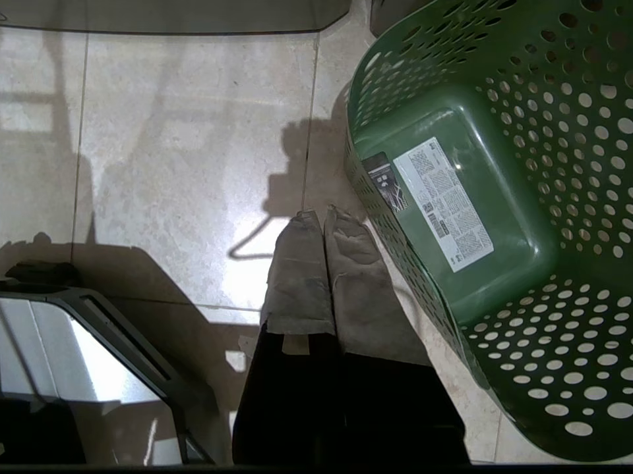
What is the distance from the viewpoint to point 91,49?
1.989 feet

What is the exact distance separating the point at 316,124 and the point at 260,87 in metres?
0.100

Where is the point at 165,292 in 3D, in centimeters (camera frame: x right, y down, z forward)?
(-23.0, 8.3, 62.5)

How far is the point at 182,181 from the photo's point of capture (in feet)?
2.039

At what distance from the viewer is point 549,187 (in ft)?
1.970

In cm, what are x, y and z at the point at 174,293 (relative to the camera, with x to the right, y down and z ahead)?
(-21.7, 8.5, 62.6)

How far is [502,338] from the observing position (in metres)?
0.584

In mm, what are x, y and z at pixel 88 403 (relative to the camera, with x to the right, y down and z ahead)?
(-218, 159, 386)

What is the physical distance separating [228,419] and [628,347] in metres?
0.518

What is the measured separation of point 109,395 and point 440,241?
1.592ft

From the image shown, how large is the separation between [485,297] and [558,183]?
0.191 metres

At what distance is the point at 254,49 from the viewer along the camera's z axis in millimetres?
625

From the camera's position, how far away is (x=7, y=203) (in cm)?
60.2

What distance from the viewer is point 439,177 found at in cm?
65.1

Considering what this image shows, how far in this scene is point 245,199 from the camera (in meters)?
0.630

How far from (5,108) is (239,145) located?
1.165ft

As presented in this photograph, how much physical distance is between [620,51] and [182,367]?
0.637 metres

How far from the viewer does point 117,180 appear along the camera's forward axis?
0.614 meters
